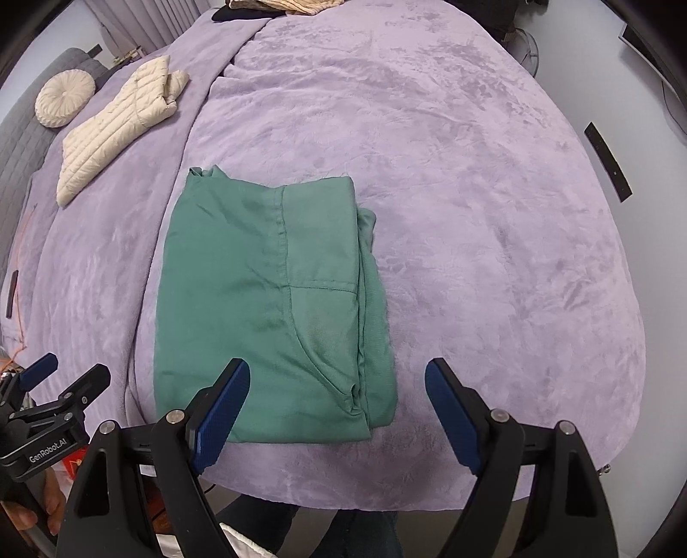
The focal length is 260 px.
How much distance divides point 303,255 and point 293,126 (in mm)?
247

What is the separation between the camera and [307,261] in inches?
10.27

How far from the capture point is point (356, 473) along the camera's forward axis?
23.9cm

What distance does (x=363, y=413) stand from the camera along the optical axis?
235mm

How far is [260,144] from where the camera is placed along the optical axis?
0.36 meters

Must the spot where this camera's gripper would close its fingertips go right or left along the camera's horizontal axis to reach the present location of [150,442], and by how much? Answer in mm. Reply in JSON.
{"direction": "left", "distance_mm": 58}

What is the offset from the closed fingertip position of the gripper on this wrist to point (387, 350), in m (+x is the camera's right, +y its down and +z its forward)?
(0.052, 0.021, 0.128)

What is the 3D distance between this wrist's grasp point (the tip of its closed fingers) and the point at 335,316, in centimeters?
11.8

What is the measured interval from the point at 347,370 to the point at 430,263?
0.492 feet

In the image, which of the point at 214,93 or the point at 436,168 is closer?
the point at 436,168

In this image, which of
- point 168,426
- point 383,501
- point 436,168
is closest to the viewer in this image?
point 168,426

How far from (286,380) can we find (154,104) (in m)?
0.61

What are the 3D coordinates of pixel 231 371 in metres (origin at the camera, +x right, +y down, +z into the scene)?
(-0.043, 0.033, 0.099)

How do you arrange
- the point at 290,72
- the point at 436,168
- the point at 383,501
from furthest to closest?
the point at 290,72
the point at 436,168
the point at 383,501

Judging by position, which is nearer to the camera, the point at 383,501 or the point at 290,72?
the point at 383,501

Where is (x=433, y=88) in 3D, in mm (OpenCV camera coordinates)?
(184, -382, 359)

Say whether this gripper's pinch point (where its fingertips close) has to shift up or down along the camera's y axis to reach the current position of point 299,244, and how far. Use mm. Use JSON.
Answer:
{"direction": "up", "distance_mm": 85}

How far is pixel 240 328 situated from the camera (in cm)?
25.8

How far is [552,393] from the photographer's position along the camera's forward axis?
21.4 cm

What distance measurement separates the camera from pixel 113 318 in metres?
0.30

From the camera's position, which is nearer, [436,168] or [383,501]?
[383,501]

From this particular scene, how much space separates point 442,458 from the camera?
23.1cm

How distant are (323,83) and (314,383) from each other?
1.600ft

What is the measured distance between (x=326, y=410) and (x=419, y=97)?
488 millimetres

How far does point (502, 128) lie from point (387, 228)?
0.29 metres

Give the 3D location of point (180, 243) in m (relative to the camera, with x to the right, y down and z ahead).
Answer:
(-0.188, -0.059, 0.278)

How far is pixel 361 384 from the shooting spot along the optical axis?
24.7cm
